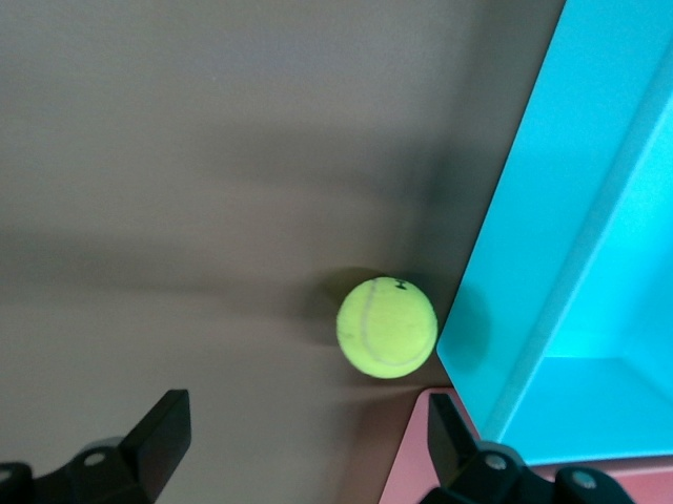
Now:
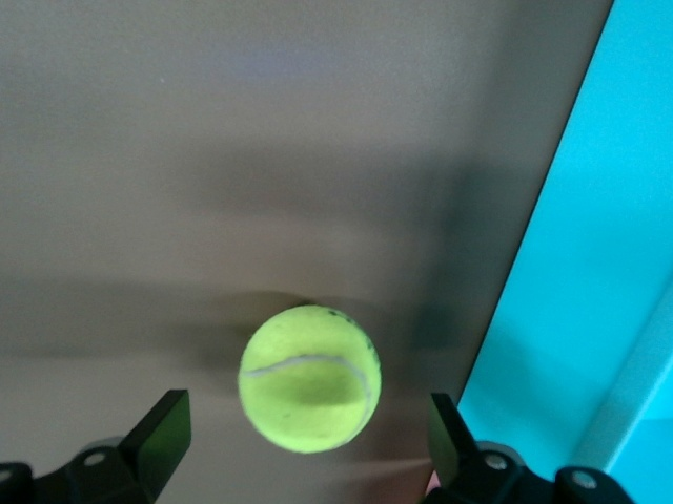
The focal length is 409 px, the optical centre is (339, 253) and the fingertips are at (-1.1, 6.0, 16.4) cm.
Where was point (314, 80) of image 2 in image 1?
[324, 76]
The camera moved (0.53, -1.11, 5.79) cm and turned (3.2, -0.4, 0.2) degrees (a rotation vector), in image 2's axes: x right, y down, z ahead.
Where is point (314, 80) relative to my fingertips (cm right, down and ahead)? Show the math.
In image 1: (324, 76)
Lens distortion: small
With the camera's turn undone = (324, 76) rotated by (-3.2, 0.4, -0.2) degrees = (327, 103)
Parallax in y = 103 − 80 = 23 px
Pixels from centre = 103 − 253 = -150 px
Depth = (focal length × move down − pixels from centre × move ahead) / parallax = (409 × (-1.11) − (-150) × 5.79) / 23 = (-453.99 − (-868.5)) / 23 = 414.51 / 23 = 18.0 cm
Right of the camera = (x − centre x) × depth / focal length = (314 − 339) × 18.0 / 409 = -1.1 cm
Down from the camera = (y − centre y) × depth / focal length = (80 − 253) × 18.0 / 409 = -7.6 cm
From the fingertips = (right, down, depth) − fingertips = (-1.1, -7.6, 18.0) − (-1.1, 6.0, 16.4) = (0.0, -13.6, 1.6) cm
Is that point where the fingertips would close? no
